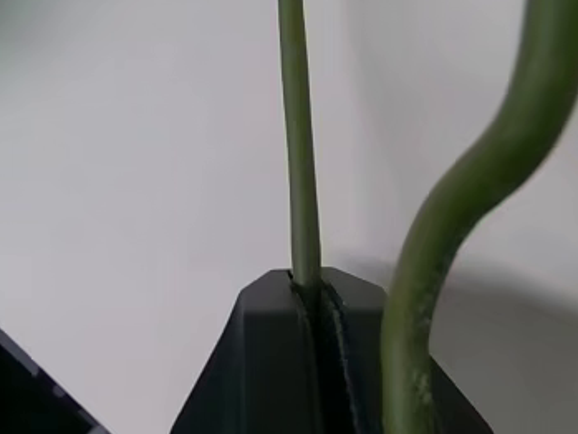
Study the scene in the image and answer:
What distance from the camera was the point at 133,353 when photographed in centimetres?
14.4

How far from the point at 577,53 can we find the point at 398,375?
3.2 cm

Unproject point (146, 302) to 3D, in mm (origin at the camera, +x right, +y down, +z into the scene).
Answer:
(-31, 19, 142)

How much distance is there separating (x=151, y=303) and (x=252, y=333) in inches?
2.92

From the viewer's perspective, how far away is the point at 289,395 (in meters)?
0.065

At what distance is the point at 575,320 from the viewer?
10.0cm

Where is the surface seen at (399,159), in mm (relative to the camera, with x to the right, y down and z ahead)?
(18, -9, 111)

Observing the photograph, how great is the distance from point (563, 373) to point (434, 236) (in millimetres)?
56

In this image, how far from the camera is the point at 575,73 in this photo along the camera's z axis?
53 mm

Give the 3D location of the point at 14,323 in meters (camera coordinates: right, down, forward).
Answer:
(-0.072, 0.028, 0.166)

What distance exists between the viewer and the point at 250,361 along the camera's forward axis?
68mm

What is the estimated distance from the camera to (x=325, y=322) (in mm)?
79

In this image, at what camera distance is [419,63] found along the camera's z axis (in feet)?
0.357

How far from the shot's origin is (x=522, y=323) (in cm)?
10.3

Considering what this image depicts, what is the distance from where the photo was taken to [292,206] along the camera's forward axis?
0.295 feet
